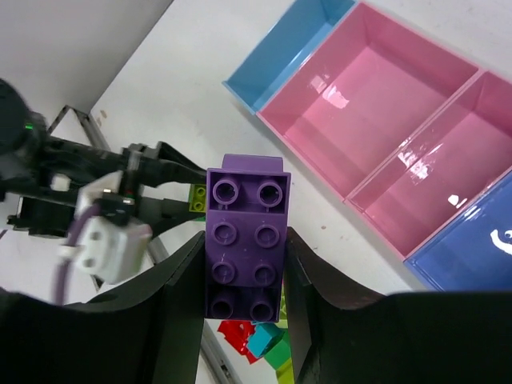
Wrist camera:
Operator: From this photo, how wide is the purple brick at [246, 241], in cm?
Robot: Approx. 3.1 cm
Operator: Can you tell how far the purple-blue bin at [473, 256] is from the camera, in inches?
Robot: Approx. 11.9 in
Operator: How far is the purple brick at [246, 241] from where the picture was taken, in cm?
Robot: Approx. 12.4 cm
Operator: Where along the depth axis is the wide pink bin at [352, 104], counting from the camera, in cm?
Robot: Approx. 39.1 cm
